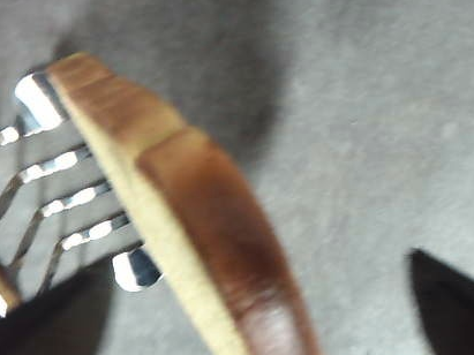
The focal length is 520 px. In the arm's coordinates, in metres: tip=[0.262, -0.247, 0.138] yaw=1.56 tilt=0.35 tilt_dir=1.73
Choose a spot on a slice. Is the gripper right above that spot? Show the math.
Slice: pixel (200, 232)
Spot straight below the gripper: (264, 267)
Offset right in the picture ~ -0.021 m
Offset up in the picture ~ 0.022 m
Picture right, in the arm's axes = (cos(yaw), sin(yaw)) = (cos(1.56), sin(1.56)) = (0.011, 1.000)
Picture up, in the arm's axes = (-sin(yaw), cos(yaw)) = (-1.000, 0.011)
Move = offset right * picture right + offset up * picture up = -0.021 * (0.011, 1.000) + 0.022 * (-1.000, 0.011) = (-0.022, -0.021) m
New position = tip + move = (0.262, -0.247) + (-0.022, -0.021) = (0.240, -0.268) m
Distance to move = sqrt((-0.022)**2 + (-0.021)**2) = 0.030 m
Lined up (within 0.02 m)? 0.030 >= 0.02, so no
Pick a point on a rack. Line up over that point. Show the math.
Rack: pixel (27, 219)
Spot straight below the gripper: (264, 267)
Offset right in the picture ~ -0.068 m
Offset up in the picture ~ -0.030 m (measured in the arm's xy plane; from this camera angle, the point appears above the landing spot)
Picture right, in the arm's axes = (cos(yaw), sin(yaw)) = (cos(1.56), sin(1.56)) = (0.011, 1.000)
Picture up, in the arm's axes = (-sin(yaw), cos(yaw)) = (-1.000, 0.011)
Move = offset right * picture right + offset up * picture up = -0.068 * (0.011, 1.000) + (-0.030) * (-1.000, 0.011) = (0.029, -0.068) m
New position = tip + move = (0.262, -0.247) + (0.029, -0.068) = (0.291, -0.315) m
Distance to move = sqrt(0.029**2 + (-0.068)**2) = 0.074 m
Lined up to begin with (within 0.02 m)? 0.074 >= 0.02, so no
